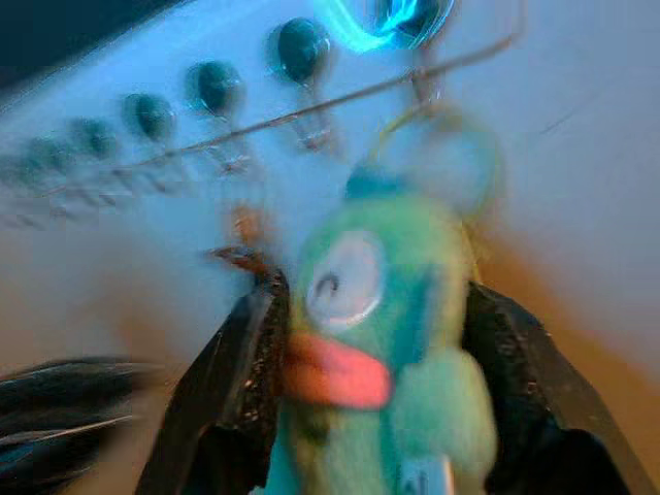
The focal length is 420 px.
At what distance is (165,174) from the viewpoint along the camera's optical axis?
0.200m

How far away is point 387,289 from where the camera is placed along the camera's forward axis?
0.093m

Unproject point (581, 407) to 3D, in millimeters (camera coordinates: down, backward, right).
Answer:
(27, -68, 41)

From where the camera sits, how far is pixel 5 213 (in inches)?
11.23

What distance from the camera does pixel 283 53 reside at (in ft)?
0.488

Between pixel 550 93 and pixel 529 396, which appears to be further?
pixel 550 93

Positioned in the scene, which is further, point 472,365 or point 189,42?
point 189,42

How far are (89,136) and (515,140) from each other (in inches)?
8.10

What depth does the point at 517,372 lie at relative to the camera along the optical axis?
7.2 centimetres

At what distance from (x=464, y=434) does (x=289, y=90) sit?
12.6 cm

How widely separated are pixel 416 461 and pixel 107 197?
217mm

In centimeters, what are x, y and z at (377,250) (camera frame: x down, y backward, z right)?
(0.2, -10.0, 1.1)

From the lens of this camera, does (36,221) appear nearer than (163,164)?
No

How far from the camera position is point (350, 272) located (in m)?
0.101

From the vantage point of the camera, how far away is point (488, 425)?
0.072 metres

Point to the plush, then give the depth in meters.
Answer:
[382,308], 0.091 meters

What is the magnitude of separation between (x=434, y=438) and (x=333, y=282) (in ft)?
0.142

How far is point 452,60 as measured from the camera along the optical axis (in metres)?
0.122
